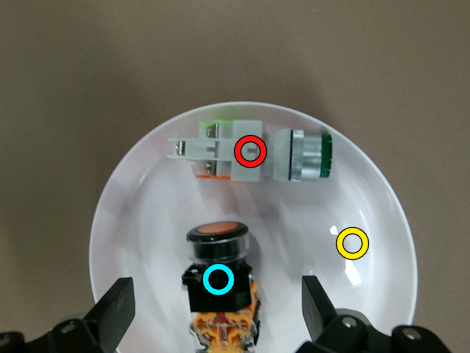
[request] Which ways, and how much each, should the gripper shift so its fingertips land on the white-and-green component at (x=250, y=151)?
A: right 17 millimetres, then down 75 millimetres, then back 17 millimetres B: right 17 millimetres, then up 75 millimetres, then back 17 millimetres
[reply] B
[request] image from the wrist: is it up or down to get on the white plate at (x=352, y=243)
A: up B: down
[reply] A
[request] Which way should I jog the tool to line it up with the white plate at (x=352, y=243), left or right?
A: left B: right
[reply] B
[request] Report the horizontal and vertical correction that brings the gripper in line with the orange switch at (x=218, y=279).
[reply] Right 1 millimetre, then up 8 millimetres
